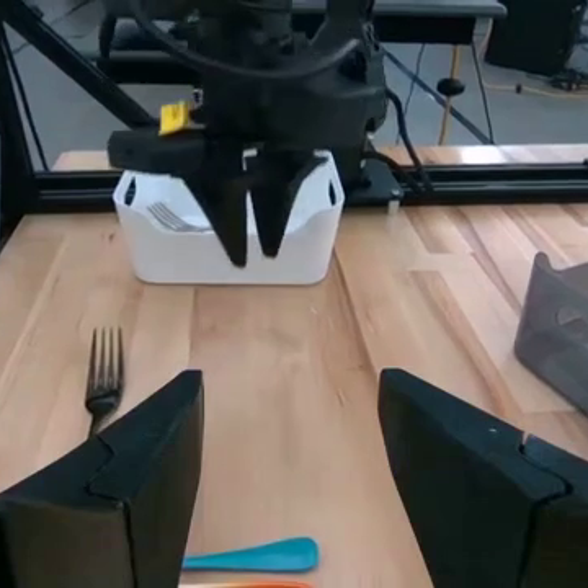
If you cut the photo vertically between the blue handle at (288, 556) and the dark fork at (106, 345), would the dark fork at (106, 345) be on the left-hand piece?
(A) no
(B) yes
B
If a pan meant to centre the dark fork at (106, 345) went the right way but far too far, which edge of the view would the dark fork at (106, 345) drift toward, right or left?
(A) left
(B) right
B
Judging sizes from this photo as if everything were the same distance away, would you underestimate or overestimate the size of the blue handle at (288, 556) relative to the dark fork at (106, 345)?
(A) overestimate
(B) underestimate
A
